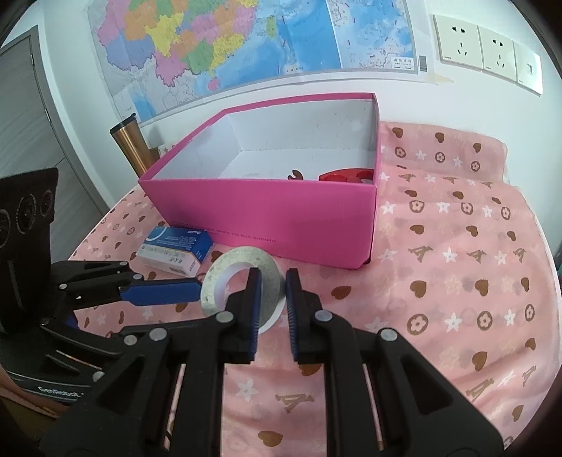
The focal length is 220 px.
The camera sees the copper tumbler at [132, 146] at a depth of 46 cm.
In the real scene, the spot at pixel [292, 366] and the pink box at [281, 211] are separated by 13 cm, point to point.
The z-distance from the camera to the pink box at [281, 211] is 18 cm.
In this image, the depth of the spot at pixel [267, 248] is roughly 24 cm.
